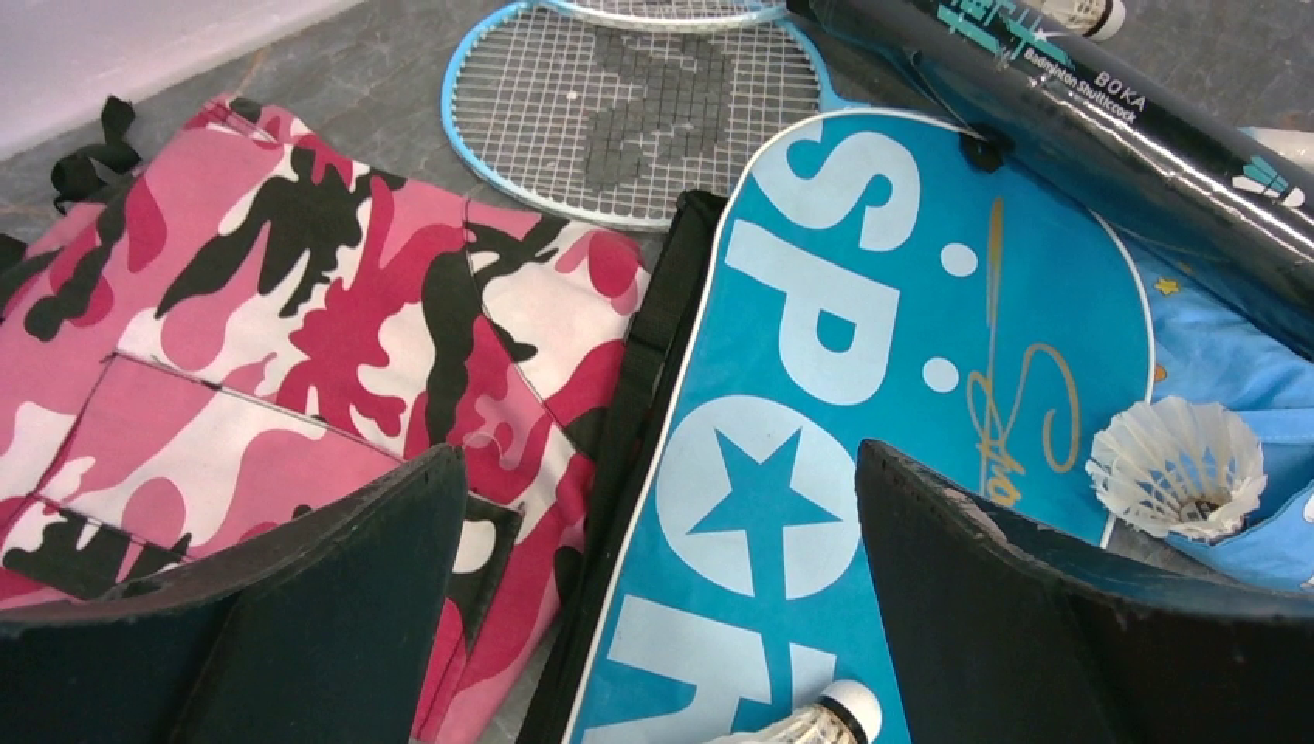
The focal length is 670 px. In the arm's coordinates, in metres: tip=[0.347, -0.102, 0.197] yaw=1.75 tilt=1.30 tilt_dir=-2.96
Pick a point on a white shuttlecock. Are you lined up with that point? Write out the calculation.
White shuttlecock: pixel (1175, 468)
Spot straight below the gripper: (665, 561)
Gap right in the picture ≈ 0.237 m
Gap up in the picture ≈ 0.039 m
Picture right, in the arm's axes = (cos(yaw), sin(yaw)) = (cos(1.75), sin(1.75)) = (-0.178, 0.984)
Picture up, in the arm's axes = (-sin(yaw), cos(yaw)) = (-0.984, -0.178)
Move = gap right × picture right + gap up × picture up = 0.237 × (-0.178, 0.984) + 0.039 × (-0.984, -0.178) = (-0.081, 0.226) m
Goal = tip + move = (0.347, -0.102) + (-0.081, 0.226) = (0.266, 0.124) m
Distance to move = √((-0.081)² + 0.226²) = 0.240 m
Lined up (within 0.02 m)? 0.240 ≥ 0.02, so no
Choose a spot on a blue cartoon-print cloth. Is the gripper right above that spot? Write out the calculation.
Blue cartoon-print cloth: pixel (1224, 365)
Spot straight below the gripper: (665, 561)
Gap right in the picture ≈ 0.291 m
Gap up in the picture ≈ 0.099 m
Picture right, in the arm's axes = (cos(yaw), sin(yaw)) = (cos(1.75), sin(1.75)) = (-0.178, 0.984)
Picture up, in the arm's axes = (-sin(yaw), cos(yaw)) = (-0.984, -0.178)
Move = gap right × picture right + gap up × picture up = 0.291 × (-0.178, 0.984) + 0.099 × (-0.984, -0.178) = (-0.149, 0.269) m
Goal = tip + move = (0.347, -0.102) + (-0.149, 0.269) = (0.198, 0.167) m
Distance to move = √((-0.149)² + 0.269²) = 0.308 m
Lined up (within 0.02 m)? 0.308 ≥ 0.02, so no
